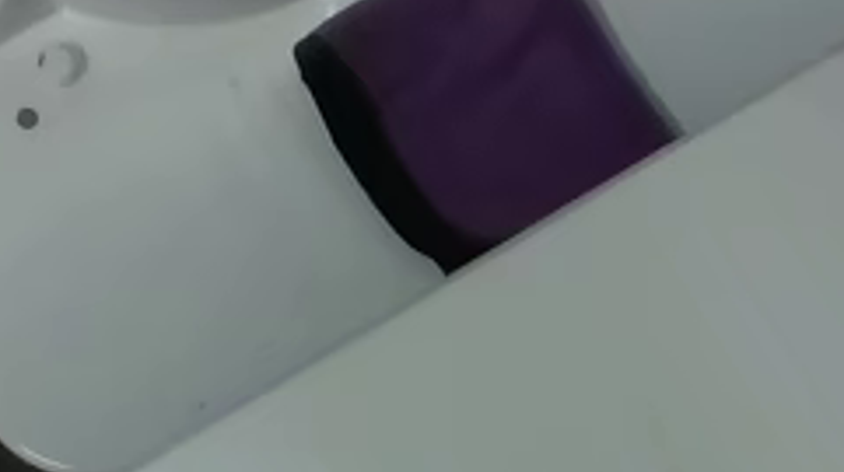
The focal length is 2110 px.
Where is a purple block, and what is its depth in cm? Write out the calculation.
Location: (485, 82)
Opposite edges: (354, 167), (601, 20)
Size in pixels = √((601 - 354)² + (167 - 20)²) = 287 px
Actual size ≈ 10.4 cm
Distance = focal length · actual size / size in pixels = 2110 · 10.4 / 287 = 76.5 cm
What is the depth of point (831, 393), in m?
0.254
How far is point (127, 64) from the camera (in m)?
0.796
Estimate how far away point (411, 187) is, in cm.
77.2
